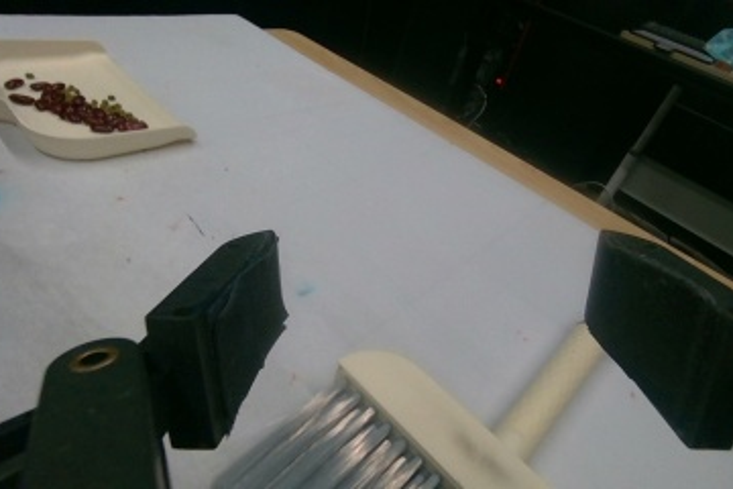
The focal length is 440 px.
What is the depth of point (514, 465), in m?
0.186
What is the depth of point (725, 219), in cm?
142.5
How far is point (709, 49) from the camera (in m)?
1.114
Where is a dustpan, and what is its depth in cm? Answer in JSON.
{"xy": [72, 64], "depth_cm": 40.7}
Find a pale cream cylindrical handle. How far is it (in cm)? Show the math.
Pixel: (526, 424)
Endpoints: (536, 378), (568, 402)
Span in the image = sqrt((568 - 536)**2 + (402 - 378)**2) = 40 px
Physical span ~ 2.0 cm
Distance = focal length * physical span / span in the image = 440 * 2.0 / 40 = 22.0 cm
